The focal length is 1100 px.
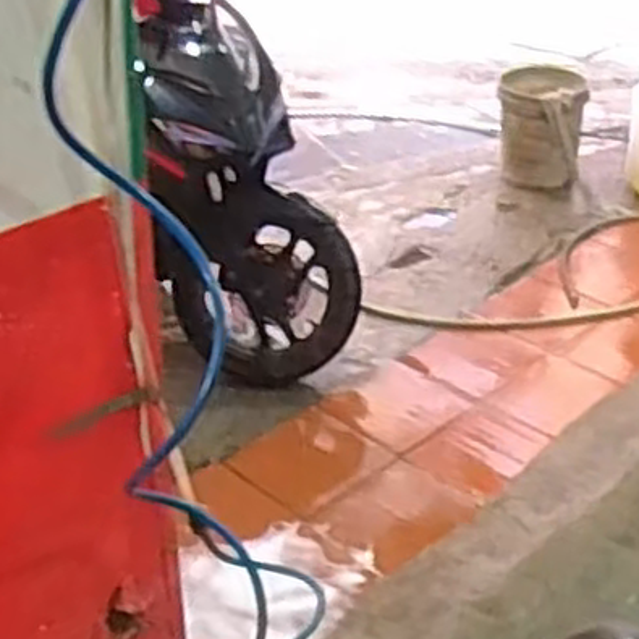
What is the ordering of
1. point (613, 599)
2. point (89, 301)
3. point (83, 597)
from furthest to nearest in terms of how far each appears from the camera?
point (613, 599) → point (83, 597) → point (89, 301)

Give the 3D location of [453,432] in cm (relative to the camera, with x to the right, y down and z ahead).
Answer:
(32.7, 27.5, 270.5)

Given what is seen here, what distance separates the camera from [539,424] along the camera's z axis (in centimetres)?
289.0

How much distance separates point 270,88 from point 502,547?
1132 millimetres

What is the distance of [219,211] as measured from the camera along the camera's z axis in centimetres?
273.1

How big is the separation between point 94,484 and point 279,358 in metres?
1.443

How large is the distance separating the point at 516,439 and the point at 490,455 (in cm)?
9.1

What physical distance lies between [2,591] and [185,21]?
1587 mm

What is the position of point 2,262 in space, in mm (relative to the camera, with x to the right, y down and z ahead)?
(-337, -60, 1168)

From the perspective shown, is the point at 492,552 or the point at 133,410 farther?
the point at 492,552

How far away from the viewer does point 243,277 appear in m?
2.796

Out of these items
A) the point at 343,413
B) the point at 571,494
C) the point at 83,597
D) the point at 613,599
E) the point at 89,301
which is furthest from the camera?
the point at 343,413

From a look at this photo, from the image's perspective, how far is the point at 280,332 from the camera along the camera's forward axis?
110.55 inches

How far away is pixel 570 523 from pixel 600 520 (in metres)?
0.065

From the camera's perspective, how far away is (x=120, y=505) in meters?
1.413

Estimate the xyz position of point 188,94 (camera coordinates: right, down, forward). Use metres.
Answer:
(-0.314, -0.539, 2.607)

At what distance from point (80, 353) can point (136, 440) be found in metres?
0.162

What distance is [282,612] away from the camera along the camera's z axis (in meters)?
2.085

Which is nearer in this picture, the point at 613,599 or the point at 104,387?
the point at 104,387

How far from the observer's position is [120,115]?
117.8cm

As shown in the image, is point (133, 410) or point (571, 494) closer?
point (133, 410)

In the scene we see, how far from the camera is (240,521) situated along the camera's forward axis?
261.7 cm

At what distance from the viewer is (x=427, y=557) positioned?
224.5 centimetres
